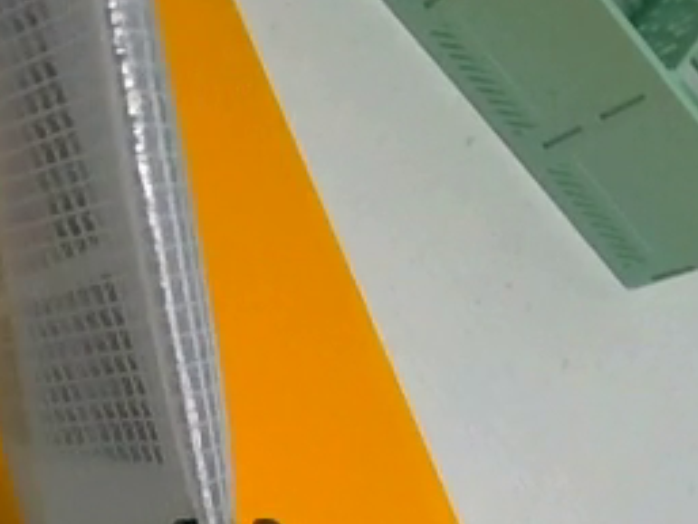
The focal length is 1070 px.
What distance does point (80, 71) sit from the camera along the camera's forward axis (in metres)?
0.144

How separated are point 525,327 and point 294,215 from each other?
118 mm

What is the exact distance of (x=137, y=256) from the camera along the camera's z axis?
135mm

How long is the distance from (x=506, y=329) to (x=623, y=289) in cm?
7.2

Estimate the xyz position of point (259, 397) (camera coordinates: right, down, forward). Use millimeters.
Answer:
(-34, 52, 401)

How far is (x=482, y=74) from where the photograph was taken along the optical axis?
469 mm

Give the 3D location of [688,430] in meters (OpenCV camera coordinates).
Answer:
(0.156, 0.079, 0.507)

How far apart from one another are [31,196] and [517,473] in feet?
1.075

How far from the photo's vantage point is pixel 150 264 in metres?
0.134

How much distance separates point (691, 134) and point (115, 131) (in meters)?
0.336

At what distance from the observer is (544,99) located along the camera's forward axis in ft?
1.506

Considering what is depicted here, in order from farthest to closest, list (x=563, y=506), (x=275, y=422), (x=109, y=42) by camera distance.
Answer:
(x=563, y=506)
(x=275, y=422)
(x=109, y=42)

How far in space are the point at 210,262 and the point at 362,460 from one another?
0.320 feet

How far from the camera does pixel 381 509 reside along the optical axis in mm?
416

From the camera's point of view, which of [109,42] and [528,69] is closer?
[109,42]

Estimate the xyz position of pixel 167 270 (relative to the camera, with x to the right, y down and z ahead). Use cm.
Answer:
(-2.3, 0.1, 13.4)

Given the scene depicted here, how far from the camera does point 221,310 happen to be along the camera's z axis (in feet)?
1.316

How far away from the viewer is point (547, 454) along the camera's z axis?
463mm

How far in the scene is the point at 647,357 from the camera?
1.657 feet

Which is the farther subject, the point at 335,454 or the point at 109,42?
the point at 335,454

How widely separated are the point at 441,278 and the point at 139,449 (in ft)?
1.052

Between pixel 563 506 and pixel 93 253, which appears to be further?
pixel 563 506

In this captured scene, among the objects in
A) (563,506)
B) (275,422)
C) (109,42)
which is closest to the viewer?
(109,42)
